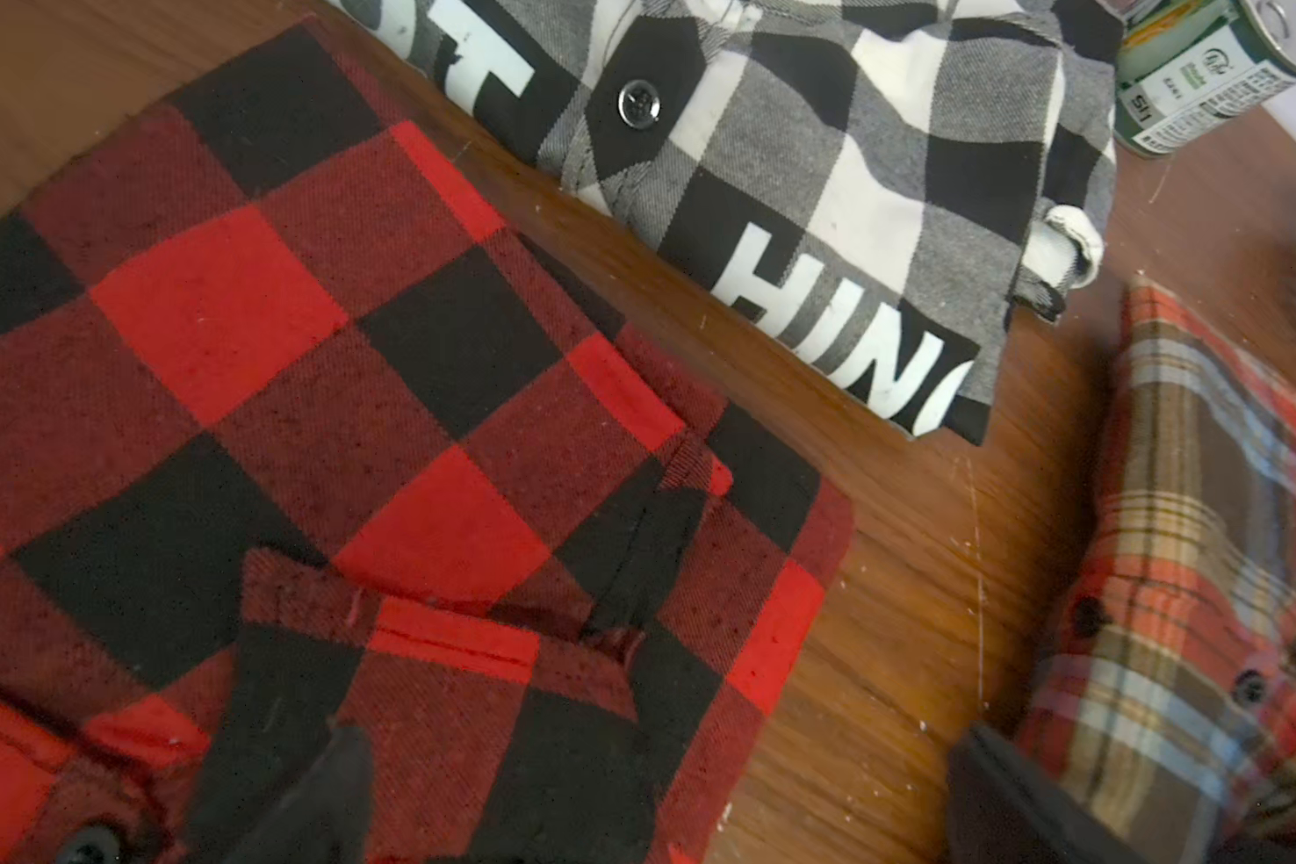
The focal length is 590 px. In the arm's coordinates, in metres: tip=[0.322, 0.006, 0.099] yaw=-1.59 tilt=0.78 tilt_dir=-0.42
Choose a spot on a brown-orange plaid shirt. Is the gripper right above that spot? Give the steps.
Brown-orange plaid shirt: at (1264, 681)
Going straight down, the gripper lands at: (569, 641)
Error right in the picture: about 0.247 m
Error up in the picture: about -0.024 m
Picture right, in the arm's axes = (cos(yaw), sin(yaw)) = (cos(-1.59), sin(-1.59)) = (-0.019, -1.000)
Picture up, in the arm's axes = (-sin(yaw), cos(yaw)) = (1.000, -0.019)
Move = error right * picture right + error up * picture up = 0.247 * (-0.019, -1.000) + (-0.024) * (1.000, -0.019) = (-0.029, -0.247) m
Goal = tip + move = (0.322, 0.006) + (-0.029, -0.247) = (0.293, -0.241) m
Distance to move = sqrt((-0.029)^2 + (-0.247)^2) = 0.249 m
Lined up (within 0.02 m)? 0.249 >= 0.02, so no
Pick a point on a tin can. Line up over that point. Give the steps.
Tin can: at (1235, 23)
Going straight down, the gripper lands at: (569, 641)
Error right in the picture: about 0.252 m
Error up in the picture: about 0.210 m
Picture right, in the arm's axes = (cos(yaw), sin(yaw)) = (cos(-1.59), sin(-1.59)) = (-0.019, -1.000)
Picture up, in the arm's axes = (-sin(yaw), cos(yaw)) = (1.000, -0.019)
Move = error right * picture right + error up * picture up = 0.252 * (-0.019, -1.000) + 0.210 * (1.000, -0.019) = (0.205, -0.256) m
Goal = tip + move = (0.322, 0.006) + (0.205, -0.256) = (0.527, -0.250) m
Distance to move = sqrt(0.205^2 + (-0.256)^2) = 0.328 m
Lined up before moving (within 0.02 m)? 0.328 >= 0.02, so no
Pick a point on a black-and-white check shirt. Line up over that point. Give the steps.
Black-and-white check shirt: at (761, 27)
Going straight down, the gripper lands at: (569, 641)
Error right in the picture: about 0.050 m
Error up in the picture: about 0.167 m
Picture right, in the arm's axes = (cos(yaw), sin(yaw)) = (cos(-1.59), sin(-1.59)) = (-0.019, -1.000)
Picture up, in the arm's axes = (-sin(yaw), cos(yaw)) = (1.000, -0.019)
Move = error right * picture right + error up * picture up = 0.050 * (-0.019, -1.000) + 0.167 * (1.000, -0.019) = (0.166, -0.053) m
Goal = tip + move = (0.322, 0.006) + (0.166, -0.053) = (0.488, -0.047) m
Distance to move = sqrt(0.166^2 + (-0.053)^2) = 0.174 m
Lined up before moving (within 0.02 m)? 0.174 >= 0.02, so no
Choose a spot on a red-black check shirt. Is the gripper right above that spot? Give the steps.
Red-black check shirt: at (258, 466)
Going straight down, the gripper lands at: (569, 641)
Error right in the picture: about -0.071 m
Error up in the picture: about 0.038 m
Picture right, in the arm's axes = (cos(yaw), sin(yaw)) = (cos(-1.59), sin(-1.59)) = (-0.019, -1.000)
Picture up, in the arm's axes = (-sin(yaw), cos(yaw)) = (1.000, -0.019)
Move = error right * picture right + error up * picture up = -0.071 * (-0.019, -1.000) + 0.038 * (1.000, -0.019) = (0.039, 0.070) m
Goal = tip + move = (0.322, 0.006) + (0.039, 0.070) = (0.361, 0.076) m
Distance to move = sqrt(0.039^2 + 0.070^2) = 0.080 m
Lined up (within 0.02 m)? 0.080 >= 0.02, so no
